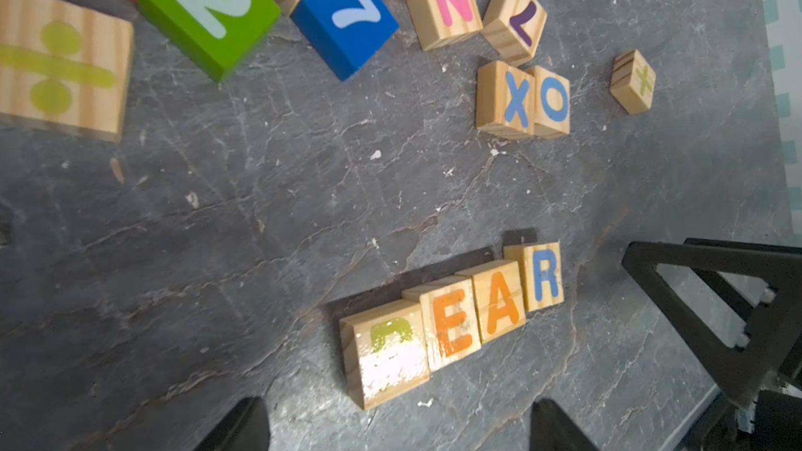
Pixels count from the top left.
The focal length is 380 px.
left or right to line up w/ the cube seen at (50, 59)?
Left.
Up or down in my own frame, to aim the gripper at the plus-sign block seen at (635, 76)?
Up.
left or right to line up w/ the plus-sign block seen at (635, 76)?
Right.
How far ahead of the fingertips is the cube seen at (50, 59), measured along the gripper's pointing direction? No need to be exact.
About 40 mm.
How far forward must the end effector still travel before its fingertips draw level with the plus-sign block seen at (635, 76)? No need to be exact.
About 206 mm.
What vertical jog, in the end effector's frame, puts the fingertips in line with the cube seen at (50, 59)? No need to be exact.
Up by 75 mm.
